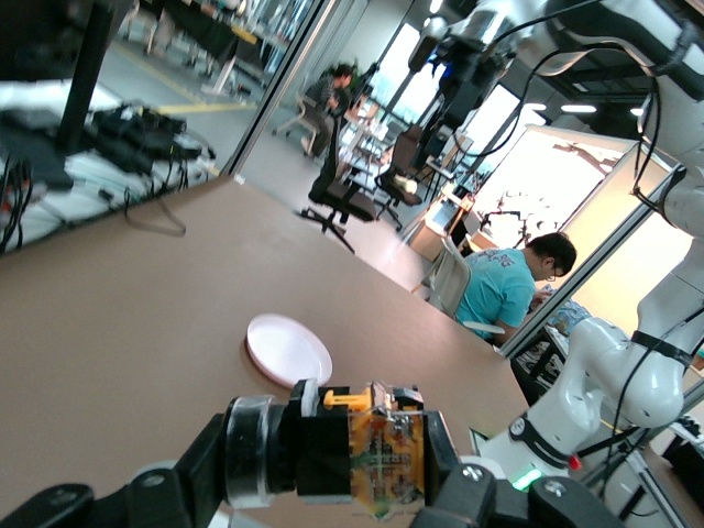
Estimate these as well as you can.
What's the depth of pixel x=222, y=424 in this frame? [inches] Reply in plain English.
The range from the camera to pixel x=222, y=424 is 5.7 in.
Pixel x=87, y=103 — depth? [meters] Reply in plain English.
The z-distance from the camera to pixel x=87, y=103 is 0.932 m.
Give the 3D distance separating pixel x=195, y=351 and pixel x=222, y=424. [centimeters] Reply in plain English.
The vector from pixel x=195, y=351 to pixel x=222, y=424 has a length of 60.6 cm.
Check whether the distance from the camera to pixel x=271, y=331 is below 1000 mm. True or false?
True
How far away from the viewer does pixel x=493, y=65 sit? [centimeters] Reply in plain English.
The camera is separated from pixel x=493, y=65 by 57.4 cm.
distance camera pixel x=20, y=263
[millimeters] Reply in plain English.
From the lens, pixel x=20, y=263 is about 641 mm away.
